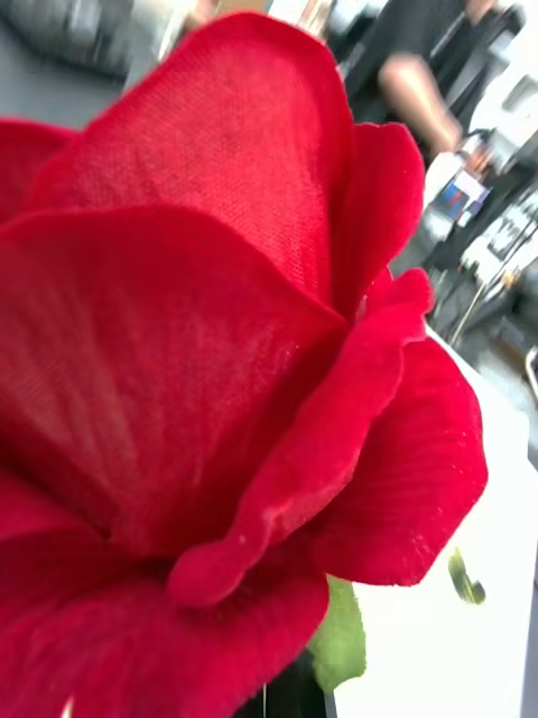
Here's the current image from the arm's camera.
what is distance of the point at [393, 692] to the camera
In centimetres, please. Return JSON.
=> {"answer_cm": 45.8}
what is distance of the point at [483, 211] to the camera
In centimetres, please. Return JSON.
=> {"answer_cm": 108.0}
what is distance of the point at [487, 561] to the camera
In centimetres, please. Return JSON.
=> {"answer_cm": 68.9}
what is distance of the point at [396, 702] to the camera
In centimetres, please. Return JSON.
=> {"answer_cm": 45.2}
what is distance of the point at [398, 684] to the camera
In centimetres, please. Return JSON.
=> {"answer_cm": 46.7}
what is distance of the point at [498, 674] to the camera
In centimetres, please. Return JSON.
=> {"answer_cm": 54.8}
